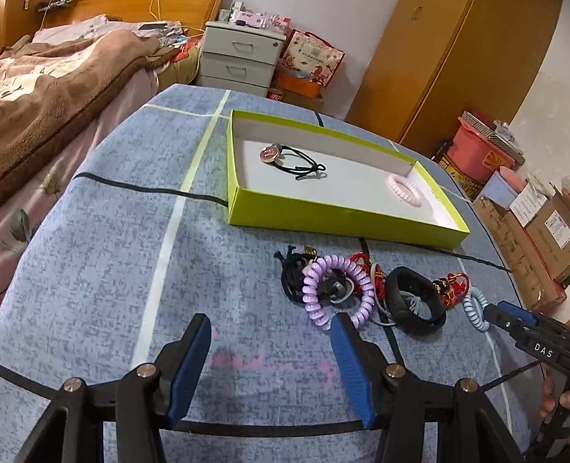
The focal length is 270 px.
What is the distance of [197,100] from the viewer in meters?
0.337

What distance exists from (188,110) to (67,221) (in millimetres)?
229

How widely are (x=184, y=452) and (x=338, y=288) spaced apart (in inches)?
5.32

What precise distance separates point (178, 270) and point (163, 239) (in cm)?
2.6

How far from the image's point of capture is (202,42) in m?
1.041

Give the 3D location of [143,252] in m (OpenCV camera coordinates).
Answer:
(-0.089, 0.012, 0.149)

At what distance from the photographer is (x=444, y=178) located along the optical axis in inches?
18.10

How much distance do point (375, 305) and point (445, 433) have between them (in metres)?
0.132

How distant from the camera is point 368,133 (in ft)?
1.481

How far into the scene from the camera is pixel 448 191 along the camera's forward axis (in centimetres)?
42.0

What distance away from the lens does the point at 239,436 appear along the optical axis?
9.7 cm

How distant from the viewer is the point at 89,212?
0.150 meters

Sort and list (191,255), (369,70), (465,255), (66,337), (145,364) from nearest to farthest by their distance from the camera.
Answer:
(145,364) < (66,337) < (191,255) < (465,255) < (369,70)

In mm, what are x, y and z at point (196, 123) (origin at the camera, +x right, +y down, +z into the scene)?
(-104, -130, 285)

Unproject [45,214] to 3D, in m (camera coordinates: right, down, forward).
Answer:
(-0.392, -0.037, 0.301)

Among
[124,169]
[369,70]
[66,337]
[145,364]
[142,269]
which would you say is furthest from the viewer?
[369,70]

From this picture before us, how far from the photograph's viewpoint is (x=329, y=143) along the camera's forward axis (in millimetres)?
319

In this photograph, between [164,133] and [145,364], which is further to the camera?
[164,133]

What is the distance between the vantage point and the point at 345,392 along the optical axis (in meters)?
0.128

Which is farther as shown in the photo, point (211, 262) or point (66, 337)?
point (211, 262)

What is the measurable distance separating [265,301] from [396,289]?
0.311 ft

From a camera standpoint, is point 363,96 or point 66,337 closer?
point 66,337

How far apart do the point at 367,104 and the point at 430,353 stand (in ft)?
5.312
